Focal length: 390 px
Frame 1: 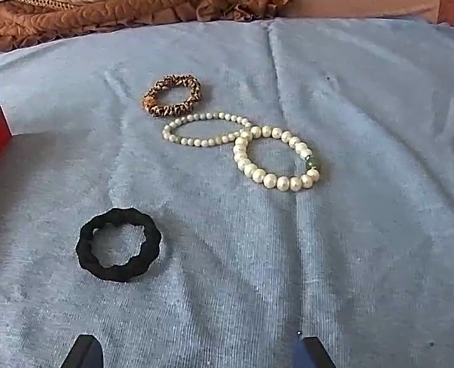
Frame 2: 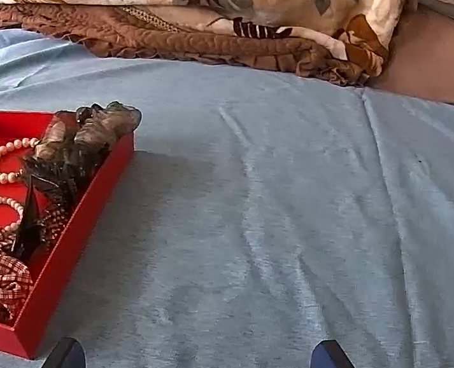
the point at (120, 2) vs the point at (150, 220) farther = The point at (120, 2)
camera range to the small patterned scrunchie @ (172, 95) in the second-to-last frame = 36.6 cm
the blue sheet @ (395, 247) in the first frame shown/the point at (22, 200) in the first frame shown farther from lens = The point at (22, 200) in the first frame shown
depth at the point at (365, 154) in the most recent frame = 41.1 cm
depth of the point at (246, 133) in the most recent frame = 42.0 cm
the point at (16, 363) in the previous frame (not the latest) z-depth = 17.2 cm
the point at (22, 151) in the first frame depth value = 32.1 cm
